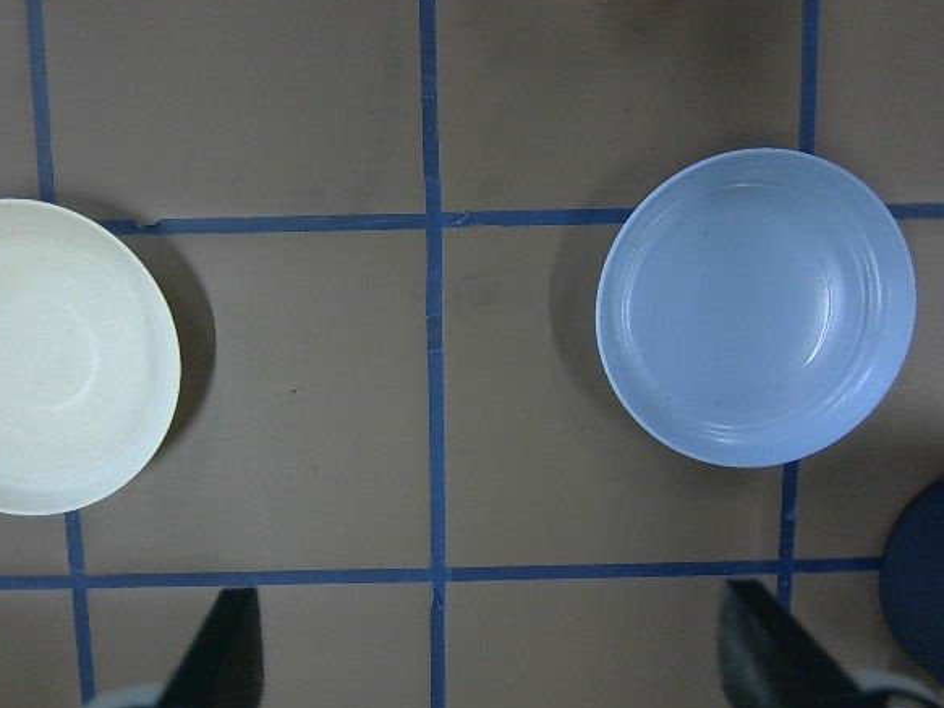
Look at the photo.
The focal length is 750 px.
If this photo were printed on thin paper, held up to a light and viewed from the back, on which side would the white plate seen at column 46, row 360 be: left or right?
right
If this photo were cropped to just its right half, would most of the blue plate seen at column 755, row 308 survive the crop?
yes
